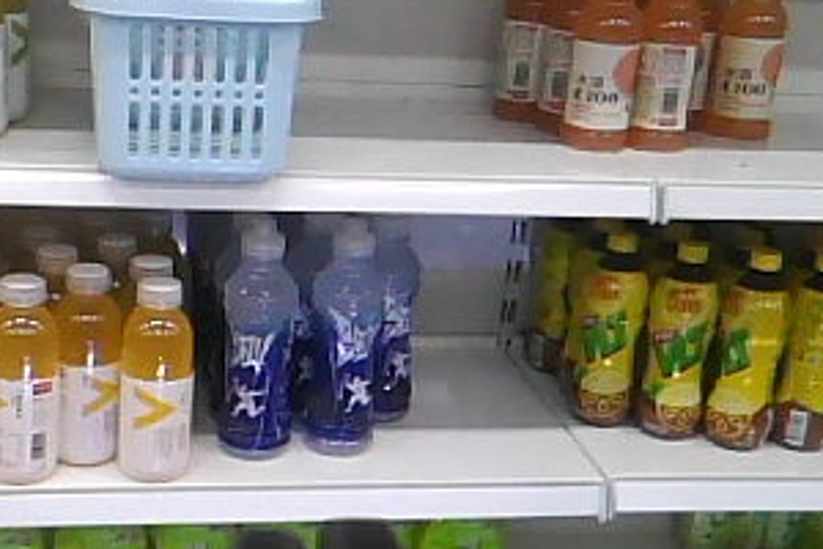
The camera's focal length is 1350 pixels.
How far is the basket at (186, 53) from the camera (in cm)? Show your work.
True size: about 16.6 cm
Endpoints: (89, 53), (300, 53)
Size in pixels = 300 - 89 = 211 px
Distance from the camera = focal length * true size / size in pixels = 1350 * 16.6 / 211 = 106.2 cm
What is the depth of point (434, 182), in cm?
117.2
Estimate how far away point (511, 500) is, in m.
1.29
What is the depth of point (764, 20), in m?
1.37
